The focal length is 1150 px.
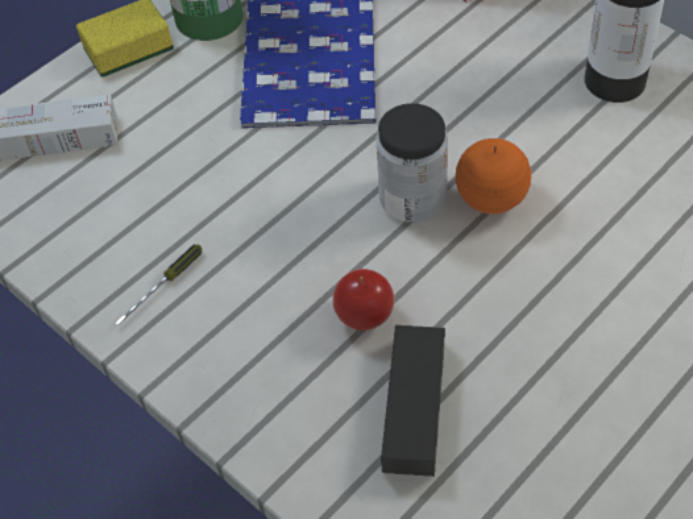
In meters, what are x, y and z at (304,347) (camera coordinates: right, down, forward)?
(-0.043, 0.091, 1.194)

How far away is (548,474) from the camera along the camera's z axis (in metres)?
1.093

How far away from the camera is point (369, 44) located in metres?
1.441

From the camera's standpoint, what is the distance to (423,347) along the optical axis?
1.148 meters

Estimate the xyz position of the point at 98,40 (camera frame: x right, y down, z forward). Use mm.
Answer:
(-303, -268, 1425)

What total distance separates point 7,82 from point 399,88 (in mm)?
1380

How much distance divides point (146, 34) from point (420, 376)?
586 millimetres

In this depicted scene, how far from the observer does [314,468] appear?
1113 millimetres

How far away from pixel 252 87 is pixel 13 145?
28.5 cm

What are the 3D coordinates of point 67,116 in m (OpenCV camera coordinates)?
(-0.323, -0.166, 1.356)

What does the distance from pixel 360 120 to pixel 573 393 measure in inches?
17.03

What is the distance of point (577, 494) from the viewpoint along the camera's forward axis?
107.9 cm

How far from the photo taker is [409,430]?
1.095 meters

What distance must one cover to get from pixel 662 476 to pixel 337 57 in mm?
653

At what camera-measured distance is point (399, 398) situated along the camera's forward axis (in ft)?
3.659

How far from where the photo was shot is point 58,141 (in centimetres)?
135.7

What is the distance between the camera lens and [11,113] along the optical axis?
1.363 meters
